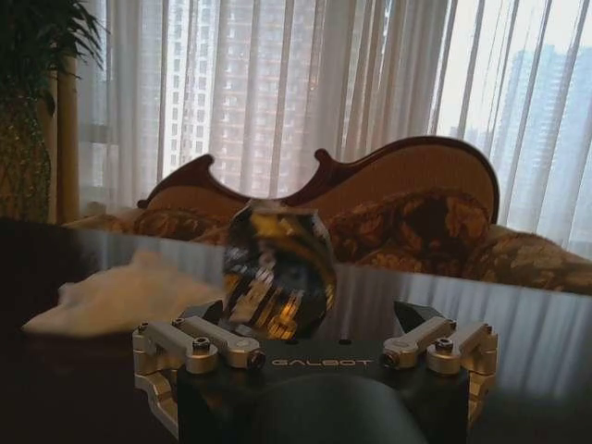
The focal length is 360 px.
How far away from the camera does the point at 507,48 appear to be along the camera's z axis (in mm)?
2031

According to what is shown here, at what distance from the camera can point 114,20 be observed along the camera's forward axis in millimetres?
2283

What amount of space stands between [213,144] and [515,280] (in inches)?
72.99

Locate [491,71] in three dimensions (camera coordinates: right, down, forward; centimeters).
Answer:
(114.2, -88.1, 206.1)

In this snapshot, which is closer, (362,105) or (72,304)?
(72,304)

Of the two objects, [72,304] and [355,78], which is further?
[355,78]

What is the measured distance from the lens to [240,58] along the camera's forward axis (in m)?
2.21

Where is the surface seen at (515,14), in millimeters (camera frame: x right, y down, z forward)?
(1241, -1175, 1998)

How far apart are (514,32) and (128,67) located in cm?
233.1

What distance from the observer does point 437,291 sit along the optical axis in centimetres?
39.6

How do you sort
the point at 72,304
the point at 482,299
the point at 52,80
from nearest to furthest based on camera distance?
the point at 72,304
the point at 482,299
the point at 52,80

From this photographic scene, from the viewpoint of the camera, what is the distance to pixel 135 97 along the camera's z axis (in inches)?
92.19

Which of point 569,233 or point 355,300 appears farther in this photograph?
point 569,233

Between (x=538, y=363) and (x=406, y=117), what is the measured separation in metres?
2.10

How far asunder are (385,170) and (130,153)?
1716 mm

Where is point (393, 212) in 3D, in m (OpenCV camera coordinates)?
(0.392, -0.049, 1.407)

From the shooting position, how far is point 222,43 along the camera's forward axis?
220.3cm

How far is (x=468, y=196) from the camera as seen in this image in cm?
137.2

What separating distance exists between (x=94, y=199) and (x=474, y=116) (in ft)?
8.32

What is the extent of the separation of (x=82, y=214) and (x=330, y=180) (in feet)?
5.95

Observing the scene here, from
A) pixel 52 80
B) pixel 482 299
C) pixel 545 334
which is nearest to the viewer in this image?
pixel 545 334

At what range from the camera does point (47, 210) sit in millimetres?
1833

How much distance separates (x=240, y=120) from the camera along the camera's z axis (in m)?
2.27
